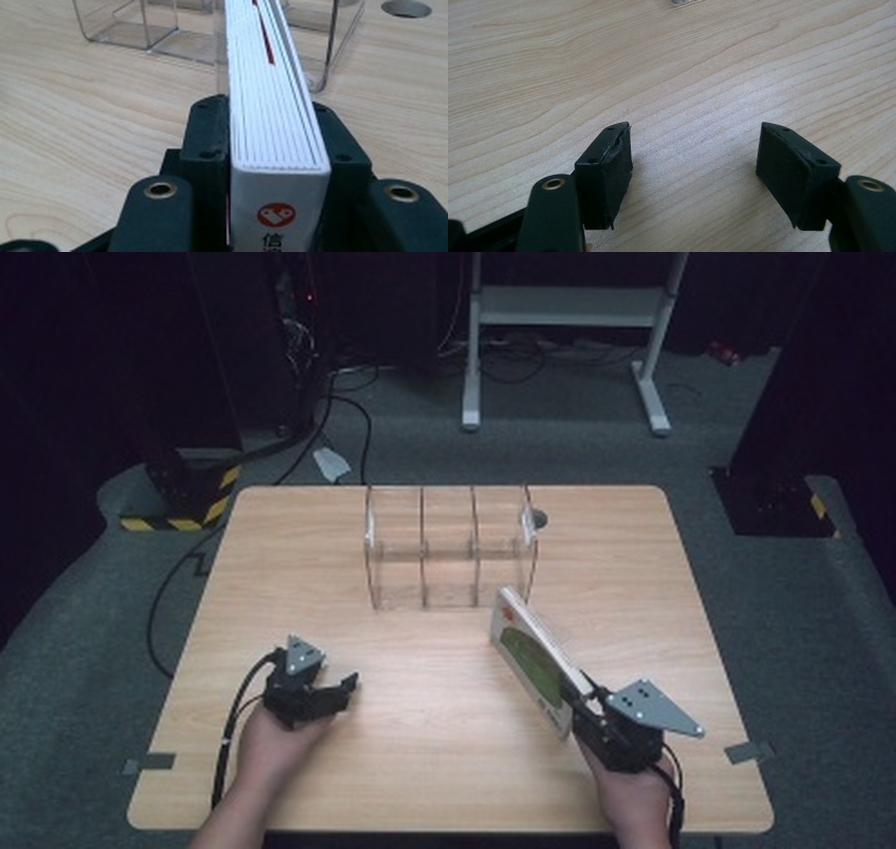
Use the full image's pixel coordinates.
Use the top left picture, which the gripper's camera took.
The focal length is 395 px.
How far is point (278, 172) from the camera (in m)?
0.070
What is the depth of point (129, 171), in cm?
24.4
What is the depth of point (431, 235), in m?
0.061
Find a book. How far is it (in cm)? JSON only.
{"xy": [269, 82], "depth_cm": 9.0}
